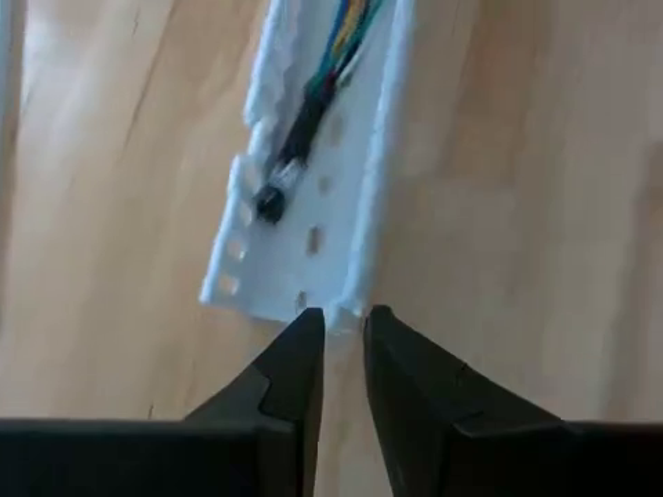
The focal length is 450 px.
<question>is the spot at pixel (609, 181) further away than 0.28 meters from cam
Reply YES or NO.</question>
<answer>NO</answer>
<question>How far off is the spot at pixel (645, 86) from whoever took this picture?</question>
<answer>about 19.4 centimeters</answer>
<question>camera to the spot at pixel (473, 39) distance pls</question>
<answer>about 20.7 centimeters</answer>
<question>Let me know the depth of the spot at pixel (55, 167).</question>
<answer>about 21.2 centimeters</answer>
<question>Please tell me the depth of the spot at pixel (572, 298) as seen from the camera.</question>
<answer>about 17.7 centimeters</answer>
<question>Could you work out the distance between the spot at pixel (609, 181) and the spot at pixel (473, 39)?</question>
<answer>about 8.5 centimeters</answer>
